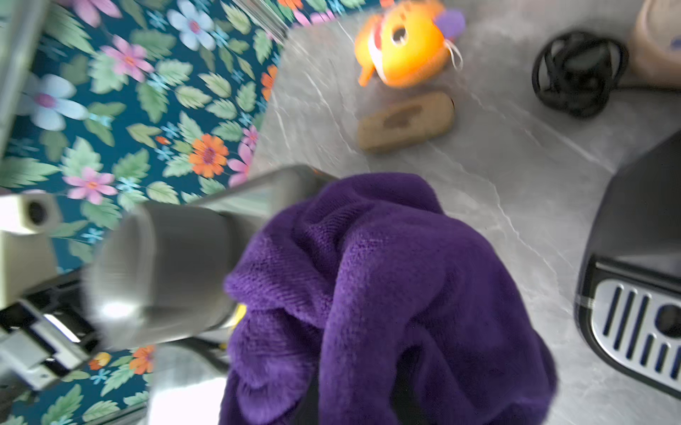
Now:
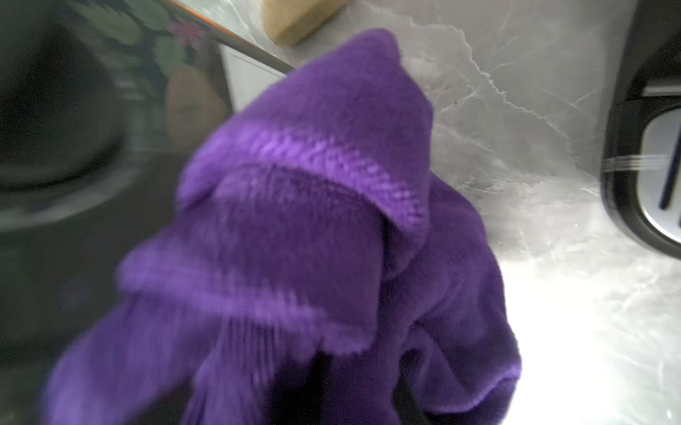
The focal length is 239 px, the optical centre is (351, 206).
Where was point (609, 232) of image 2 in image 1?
[577, 340]
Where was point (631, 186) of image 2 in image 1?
[587, 316]
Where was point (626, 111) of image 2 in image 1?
[588, 271]
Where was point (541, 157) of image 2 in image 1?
[538, 281]
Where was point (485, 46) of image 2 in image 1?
[508, 201]
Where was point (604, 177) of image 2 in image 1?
[575, 305]
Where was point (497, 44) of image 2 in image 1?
[516, 202]
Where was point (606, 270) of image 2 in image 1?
[574, 366]
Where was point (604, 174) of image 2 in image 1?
[575, 303]
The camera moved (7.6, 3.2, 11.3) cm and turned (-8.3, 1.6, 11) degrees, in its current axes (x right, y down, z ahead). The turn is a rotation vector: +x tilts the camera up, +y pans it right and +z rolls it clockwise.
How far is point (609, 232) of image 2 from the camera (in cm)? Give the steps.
In image 1: (577, 340)
Lens distortion: small, but non-square pixels can throw off triangulation
Depth ≈ 16.1 cm
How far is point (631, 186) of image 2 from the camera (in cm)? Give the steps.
In image 1: (587, 316)
Lens distortion: small
Corrected for the turn = (587, 316) rotated by (8.3, -1.6, -11) degrees = (577, 232)
Parallax in x = 577 − 631 = -54 px
Pixels from centre = 577 − 351 = 226 px
Depth = (focal length × move right − pixels from centre × move ahead) / parallax = (239 × 7.6 − 226 × 11.3) / (-54) = (1816.4 − 2553.8) / (-54) = -737.4 / (-54) = 13.7 cm
